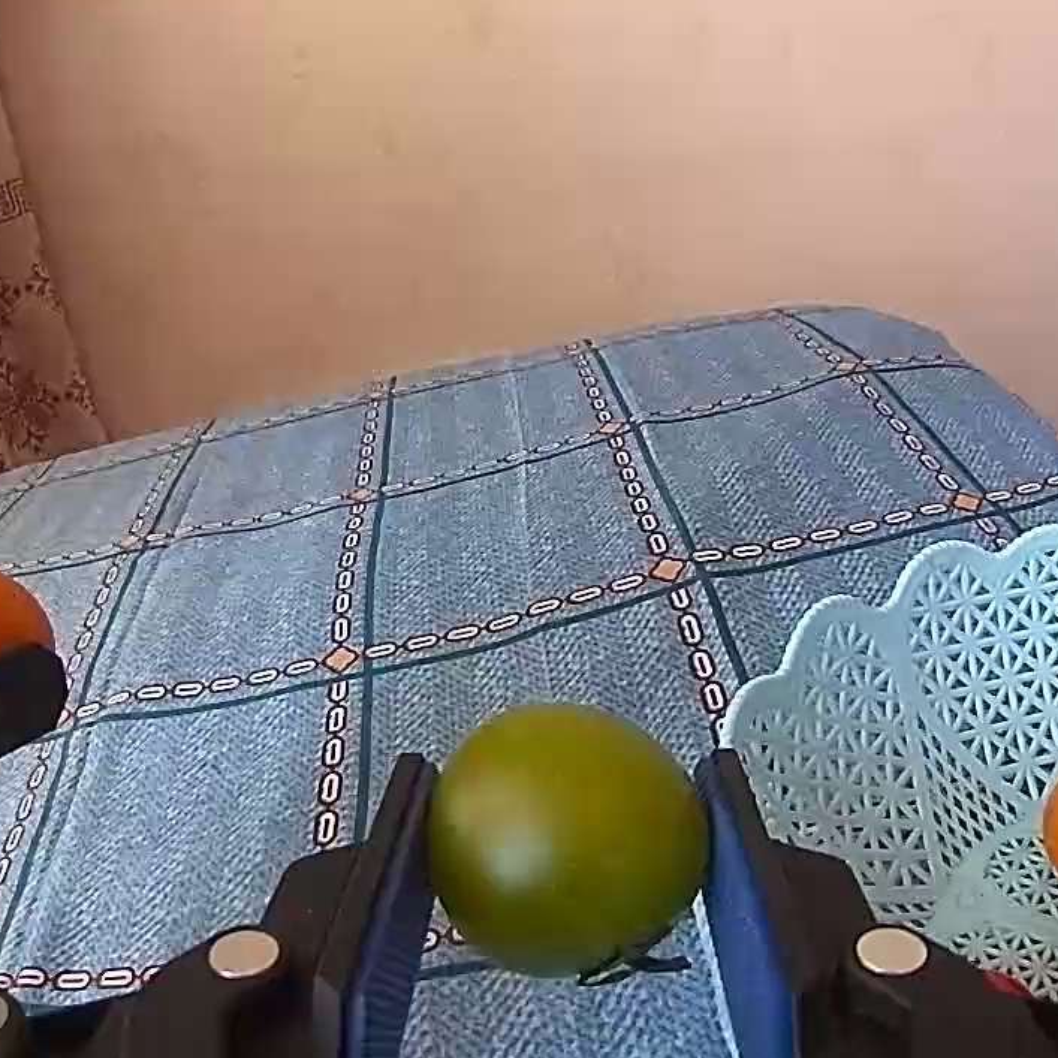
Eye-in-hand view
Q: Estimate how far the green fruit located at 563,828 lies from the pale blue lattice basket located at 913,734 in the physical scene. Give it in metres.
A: ~0.160 meters.
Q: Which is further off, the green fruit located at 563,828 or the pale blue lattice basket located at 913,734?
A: The pale blue lattice basket.
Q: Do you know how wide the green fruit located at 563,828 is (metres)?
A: ~0.033 meters.
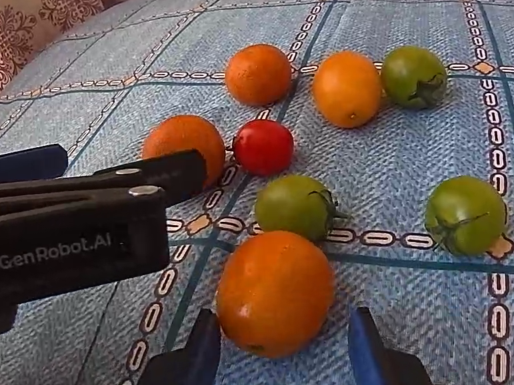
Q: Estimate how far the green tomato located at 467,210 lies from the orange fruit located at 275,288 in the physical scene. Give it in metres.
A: ~0.068 meters.
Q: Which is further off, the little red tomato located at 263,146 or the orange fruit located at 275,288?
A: The little red tomato.
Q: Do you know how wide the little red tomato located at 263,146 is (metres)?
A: ~0.027 meters.
